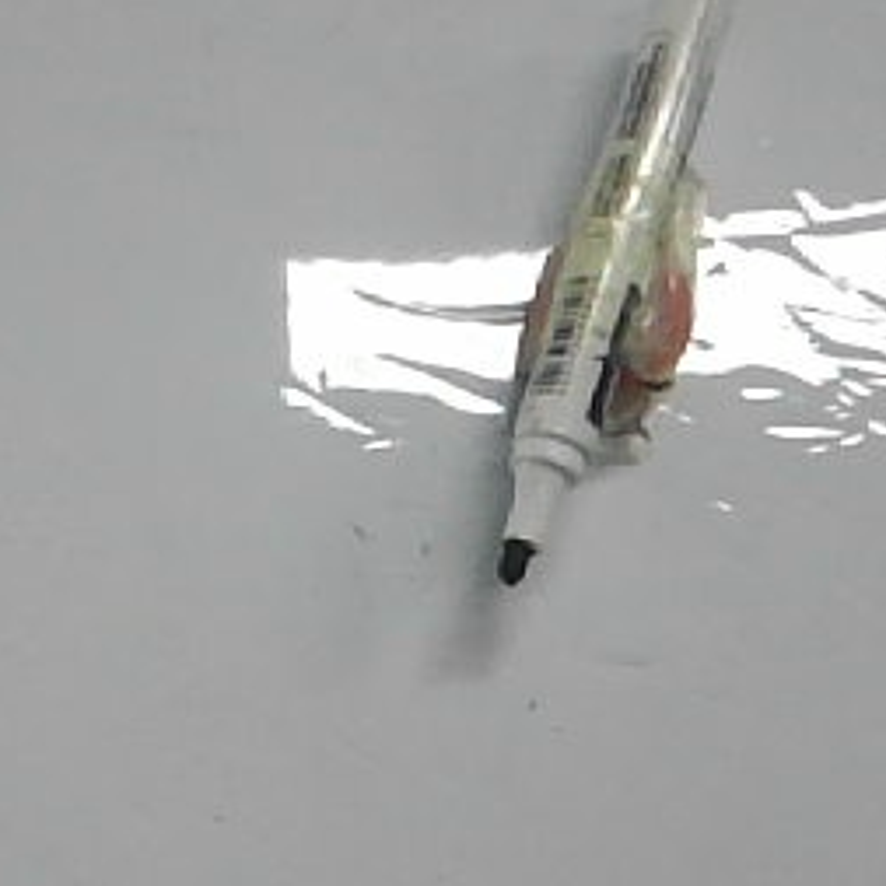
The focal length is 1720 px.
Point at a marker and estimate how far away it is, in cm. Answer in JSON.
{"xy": [607, 334], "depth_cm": 30.3}
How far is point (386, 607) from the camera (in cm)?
31.4
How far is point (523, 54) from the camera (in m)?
0.346
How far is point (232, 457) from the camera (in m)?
0.323
